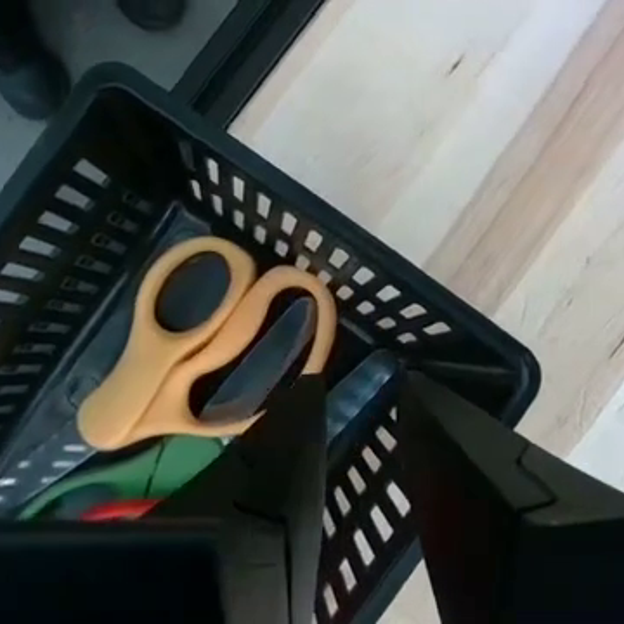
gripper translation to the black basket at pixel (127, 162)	2.2 inches to the left, then 1.6 inches up, then 1.5 inches forward
